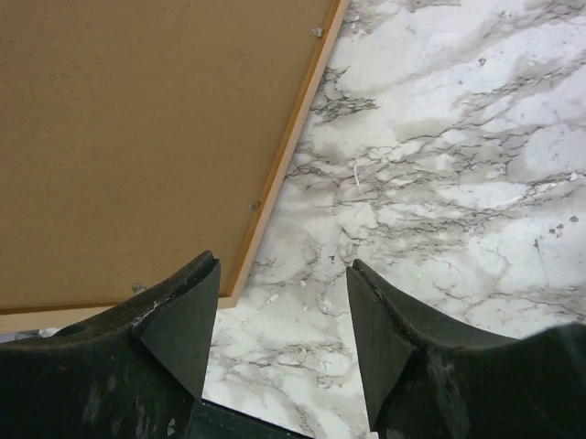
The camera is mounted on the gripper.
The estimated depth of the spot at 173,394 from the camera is 3.8 inches.
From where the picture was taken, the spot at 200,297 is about 4.7 inches away.
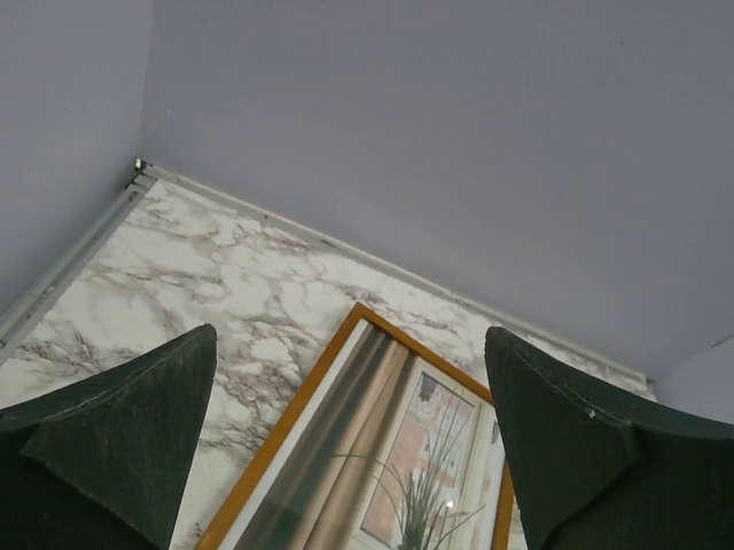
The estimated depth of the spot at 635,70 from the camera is 23.8 inches.
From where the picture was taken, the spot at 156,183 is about 29.0 inches away.
